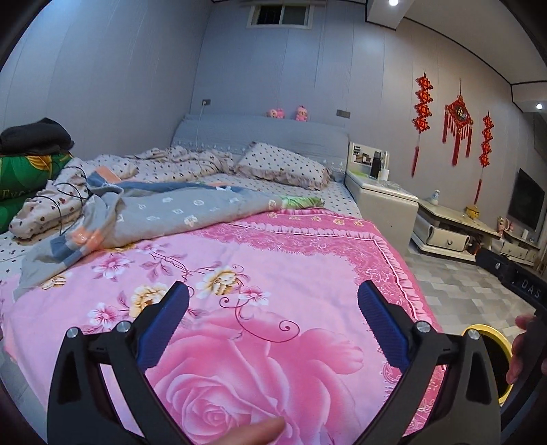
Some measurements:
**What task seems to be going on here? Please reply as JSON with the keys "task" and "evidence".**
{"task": "possibly making or tidying a bed", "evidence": "a gripper is held over a bed with a cover spread across it and bedding pushed to the far side"}

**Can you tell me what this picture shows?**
It shows a bedroom seen from behind a black gripper, with a large bed under a pink flowery cover, pillows and bedding towards the back, a white bedside cabinet, and festive ornaments hanging on the wall.

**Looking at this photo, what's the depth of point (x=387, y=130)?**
2017 mm

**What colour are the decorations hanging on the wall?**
The hanging wall decorations are red.

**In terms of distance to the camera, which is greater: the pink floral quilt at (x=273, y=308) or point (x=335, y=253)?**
point (x=335, y=253)

